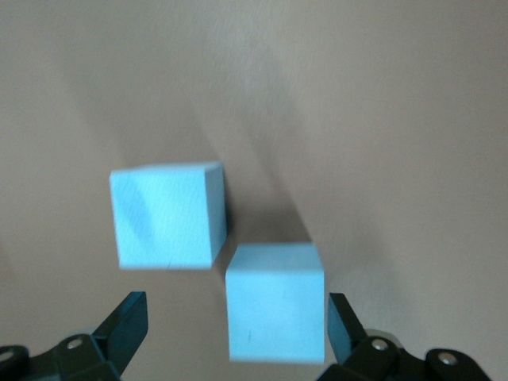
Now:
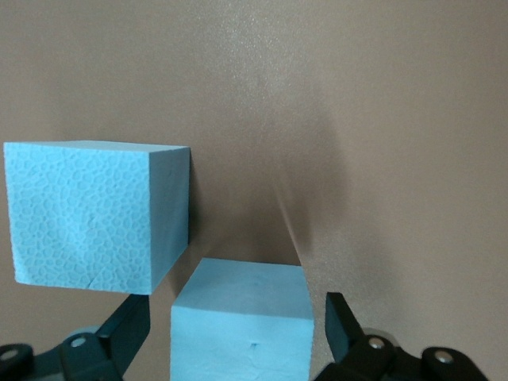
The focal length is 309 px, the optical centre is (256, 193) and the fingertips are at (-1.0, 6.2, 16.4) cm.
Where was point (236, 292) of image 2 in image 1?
[267, 263]
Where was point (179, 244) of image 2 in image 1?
[222, 236]
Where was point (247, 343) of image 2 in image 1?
[279, 294]
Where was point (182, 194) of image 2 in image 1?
[220, 198]
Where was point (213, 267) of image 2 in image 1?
[248, 250]
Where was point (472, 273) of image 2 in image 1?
[444, 235]
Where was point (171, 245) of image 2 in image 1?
[218, 236]
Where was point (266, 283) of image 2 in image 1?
[288, 256]
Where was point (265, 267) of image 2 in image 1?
[286, 246]
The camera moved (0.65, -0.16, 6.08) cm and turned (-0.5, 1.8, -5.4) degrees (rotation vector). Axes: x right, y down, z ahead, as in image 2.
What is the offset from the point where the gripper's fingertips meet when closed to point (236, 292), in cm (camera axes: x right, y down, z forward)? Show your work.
Same point in image 1: (267, 263)
Lens distortion: small
Corrected for the turn = (267, 263) rotated by (0.5, -1.8, 5.4) degrees = (251, 260)
Parallax in y = 260 - 292 = -32 px
Pixels from centre = 260 - 193 = 67 px
Depth = (focal length * move down - pixels from centre * move ahead) / parallax = (309 * (-0.16) - 67 * 6.08) / (-32) = (-49.44 - 407.36) / (-32) = -456.8 / (-32) = 14.3 cm
Right of the camera = (x - centre x) * depth / focal length = (236 - 256) * 14.3 / 309 = -0.9 cm
Down from the camera = (y - centre y) * depth / focal length = (292 - 193) * 14.3 / 309 = 4.6 cm
Offset = (right, down, depth) - fingertips = (-0.9, 4.6, 14.3) - (-1.0, 6.2, 16.4) = (0.1, -1.6, -2.1) cm
Is that point where the fingertips would close? no
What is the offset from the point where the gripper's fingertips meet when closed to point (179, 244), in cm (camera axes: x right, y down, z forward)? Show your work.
Same point in image 1: (222, 236)
Lens distortion: small
Corrected for the turn = (222, 236) rotated by (0.5, -1.8, 5.4) degrees = (208, 230)
Parallax in x = 208 - 179 = 29 px
Pixels from centre = 208 - 256 = -48 px
Depth = (focal length * move right - pixels from centre * move ahead) / parallax = (309 * 0.65 - (-48) * 6.08) / 29 = (200.85 - (-291.84)) / 29 = 492.69 / 29 = 17.0 cm
Right of the camera = (x - centre x) * depth / focal length = (179 - 256) * 17.0 / 309 = -4.2 cm
Down from the camera = (y - centre y) * depth / focal length = (244 - 193) * 17.0 / 309 = 2.8 cm
Offset = (right, down, depth) - fingertips = (-4.2, 2.8, 17.0) - (-1.0, 6.2, 16.4) = (-3.2, -3.4, 0.6) cm
Is that point where the fingertips would close? no
